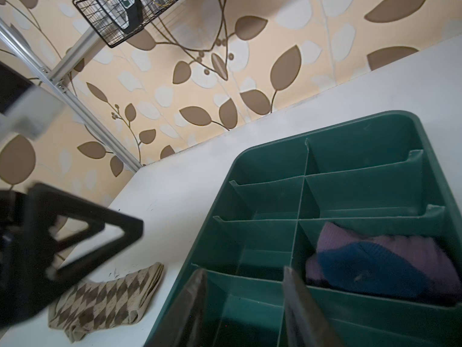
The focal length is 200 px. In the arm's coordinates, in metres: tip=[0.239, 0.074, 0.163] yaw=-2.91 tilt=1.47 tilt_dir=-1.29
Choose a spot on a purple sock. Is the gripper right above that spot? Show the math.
Purple sock: pixel (387, 258)
Going straight down, the gripper lands: below the picture
Error right in the picture ≈ 0.072 m
Error up in the picture ≈ 0.031 m
Picture right, in the arm's axes = (cos(yaw), sin(yaw)) = (cos(-2.91), sin(-2.91)) = (-0.973, -0.230)
Picture up, in the arm's axes = (-sin(yaw), cos(yaw)) = (0.230, -0.973)
Move = error right · picture right + error up · picture up = 0.072 · (-0.973, -0.230) + 0.031 · (0.230, -0.973) = (-0.063, -0.047) m
New position = tip + move = (0.239, 0.074) + (-0.063, -0.047) = (0.176, 0.027) m
Length of the move = √((-0.063)² + (-0.047)²) = 0.079 m
Lined up (within 0.02 m)? 0.079 ≥ 0.02, so no
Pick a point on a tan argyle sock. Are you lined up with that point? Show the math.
Tan argyle sock: pixel (104, 305)
Going straight down, the gripper lands: below the picture
Error right in the picture ≈ -0.367 m
Error up in the picture ≈ 0.129 m
Picture right, in the arm's axes = (cos(yaw), sin(yaw)) = (cos(-2.91), sin(-2.91)) = (-0.973, -0.230)
Picture up, in the arm's axes = (-sin(yaw), cos(yaw)) = (0.230, -0.973)
Move = error right · picture right + error up · picture up = -0.367 · (-0.973, -0.230) + 0.129 · (0.230, -0.973) = (0.387, -0.041) m
New position = tip + move = (0.239, 0.074) + (0.387, -0.041) = (0.626, 0.033) m
Length of the move = √(0.387² + (-0.041)²) = 0.389 m
Lined up (within 0.02 m)? 0.389 ≥ 0.02, so no
